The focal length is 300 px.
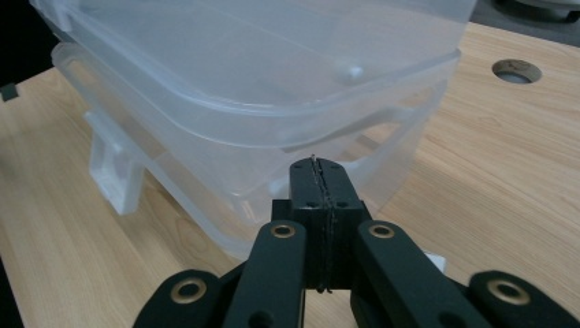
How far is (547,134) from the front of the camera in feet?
0.926

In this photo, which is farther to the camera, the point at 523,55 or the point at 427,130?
the point at 523,55

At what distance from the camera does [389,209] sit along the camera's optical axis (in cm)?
25.0

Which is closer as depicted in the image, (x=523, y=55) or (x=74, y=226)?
(x=74, y=226)

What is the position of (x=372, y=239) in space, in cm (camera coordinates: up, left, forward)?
(-1.8, -1.9, 6.9)

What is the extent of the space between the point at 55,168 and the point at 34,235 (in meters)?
0.085

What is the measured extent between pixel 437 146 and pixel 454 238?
0.315 ft

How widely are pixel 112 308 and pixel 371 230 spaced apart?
0.235 metres

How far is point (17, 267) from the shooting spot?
10.03 inches

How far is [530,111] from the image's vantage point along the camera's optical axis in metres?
0.303

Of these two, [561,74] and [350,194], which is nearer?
[350,194]

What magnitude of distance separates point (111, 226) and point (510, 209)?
1.129 feet

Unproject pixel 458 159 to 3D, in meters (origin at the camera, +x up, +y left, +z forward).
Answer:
(0.004, -0.158, 0.275)

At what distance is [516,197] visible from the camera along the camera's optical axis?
0.802 feet

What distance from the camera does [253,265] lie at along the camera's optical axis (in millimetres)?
61

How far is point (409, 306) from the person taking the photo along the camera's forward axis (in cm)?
5.0

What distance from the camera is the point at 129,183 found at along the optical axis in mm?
206

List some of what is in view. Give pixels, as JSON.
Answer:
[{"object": "lid", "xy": [261, 62]}]
